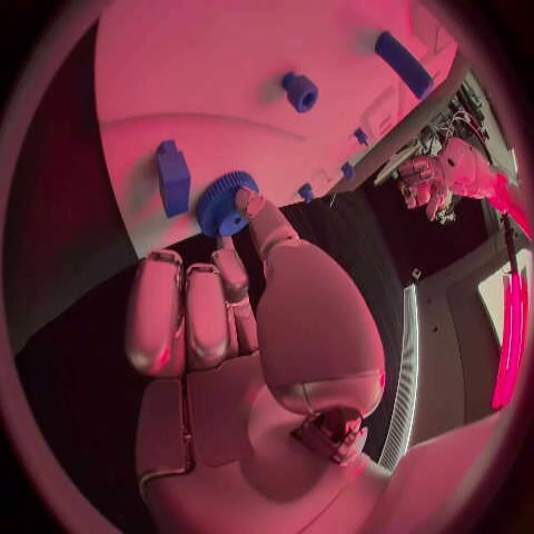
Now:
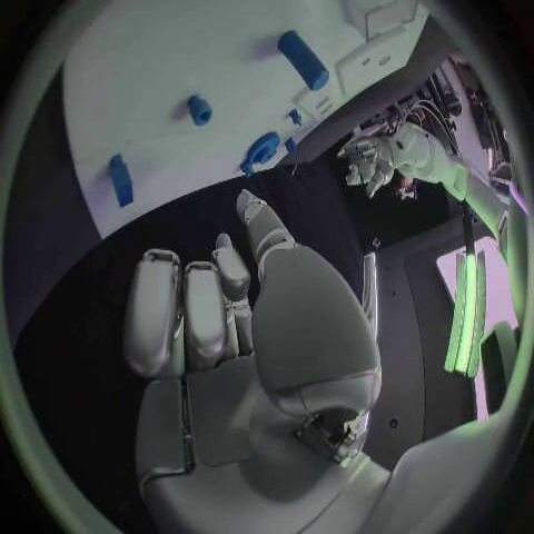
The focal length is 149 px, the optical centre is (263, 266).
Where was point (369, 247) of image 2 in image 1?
[409, 279]
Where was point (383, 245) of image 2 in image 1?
[423, 275]
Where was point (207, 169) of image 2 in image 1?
[271, 188]
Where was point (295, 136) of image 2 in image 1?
[352, 159]
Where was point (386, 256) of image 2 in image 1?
[427, 288]
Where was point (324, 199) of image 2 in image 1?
[363, 231]
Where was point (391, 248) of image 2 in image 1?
[432, 278]
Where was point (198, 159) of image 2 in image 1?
[266, 173]
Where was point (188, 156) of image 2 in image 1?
[258, 165]
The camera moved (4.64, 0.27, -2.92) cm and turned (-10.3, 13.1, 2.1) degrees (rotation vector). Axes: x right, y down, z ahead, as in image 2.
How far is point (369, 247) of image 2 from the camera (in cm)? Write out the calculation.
Match in image 1: (409, 279)
Lens distortion: too large to triangulate
Depth by eye ≈ 262.8 cm
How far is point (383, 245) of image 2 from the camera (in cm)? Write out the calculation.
Match in image 1: (423, 275)
Lens distortion: too large to triangulate
Depth by eye ≈ 239.7 cm
